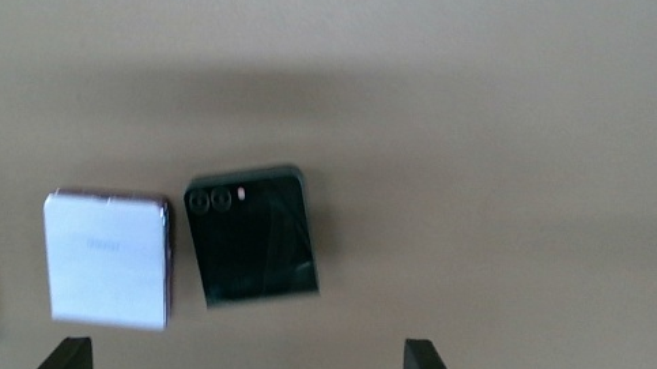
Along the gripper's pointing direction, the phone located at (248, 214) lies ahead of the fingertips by 15.3 cm.
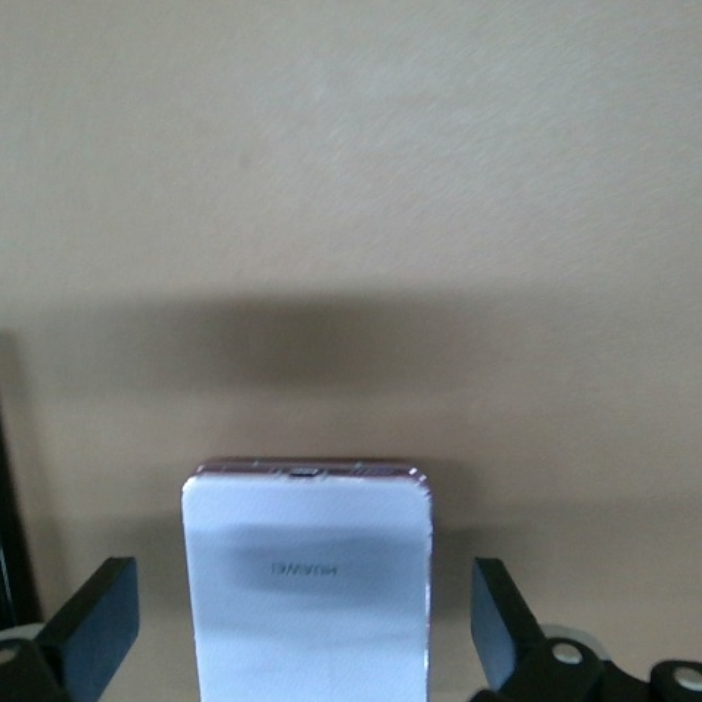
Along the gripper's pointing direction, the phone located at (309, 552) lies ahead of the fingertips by 0.5 cm.
